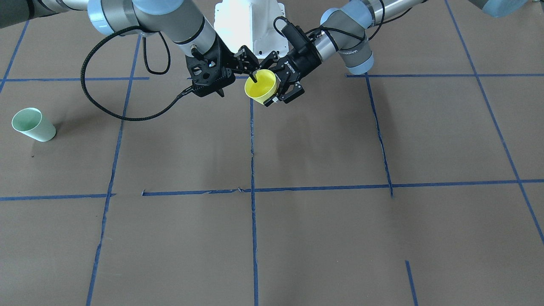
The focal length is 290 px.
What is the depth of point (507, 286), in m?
0.757
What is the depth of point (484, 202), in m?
0.848
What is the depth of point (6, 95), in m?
0.921
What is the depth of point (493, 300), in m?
0.746
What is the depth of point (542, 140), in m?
0.947
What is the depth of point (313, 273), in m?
0.752
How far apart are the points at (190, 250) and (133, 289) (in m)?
0.157
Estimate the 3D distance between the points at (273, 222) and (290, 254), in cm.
9.5
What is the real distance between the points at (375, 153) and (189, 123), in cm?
58.0
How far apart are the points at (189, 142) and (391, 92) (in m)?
0.689
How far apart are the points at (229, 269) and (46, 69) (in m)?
0.888
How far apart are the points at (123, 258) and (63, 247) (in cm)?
16.1
